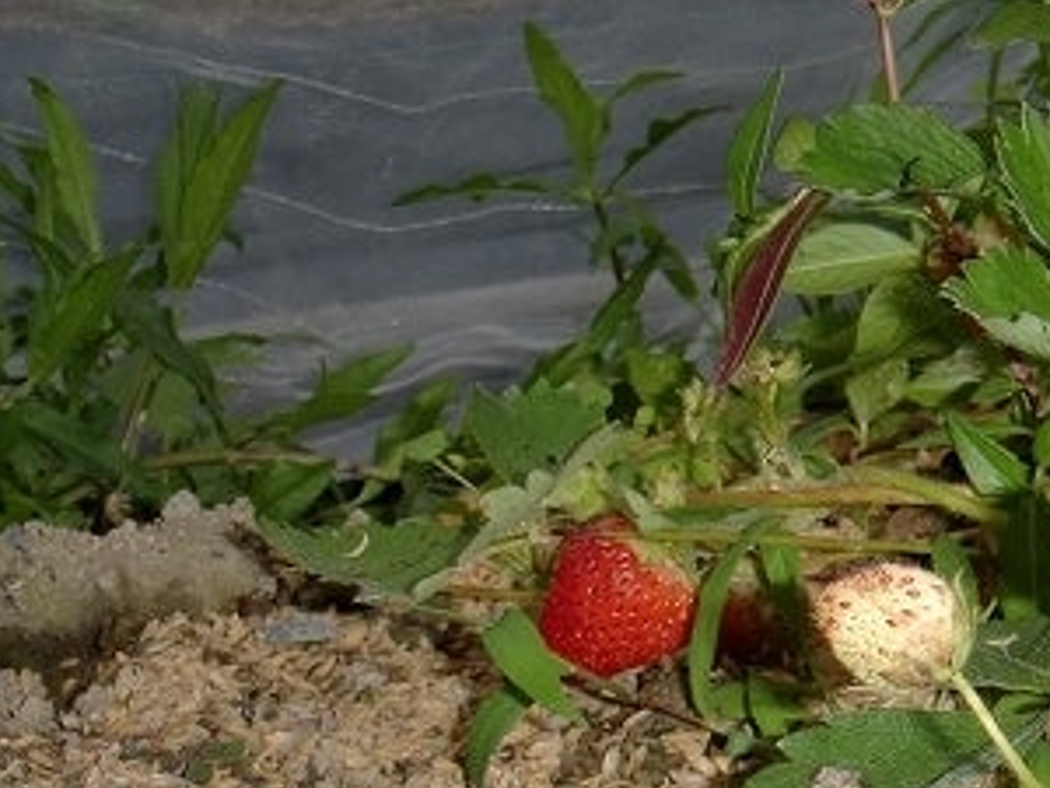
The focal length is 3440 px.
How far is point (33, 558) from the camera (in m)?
0.821
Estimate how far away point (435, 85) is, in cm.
102.0
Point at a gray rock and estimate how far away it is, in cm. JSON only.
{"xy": [110, 583], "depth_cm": 82.5}
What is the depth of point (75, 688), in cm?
81.2
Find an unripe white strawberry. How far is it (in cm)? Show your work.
Location: (894, 625)
Opposite edges: (813, 604), (967, 642)
Size in pixels = √((967 - 813)² + (642 - 604)²) = 159 px
Actual size ≈ 2.5 cm
Distance from the camera = focal length × actual size / size in pixels = 3440 × 2.5 / 159 = 54.1 cm
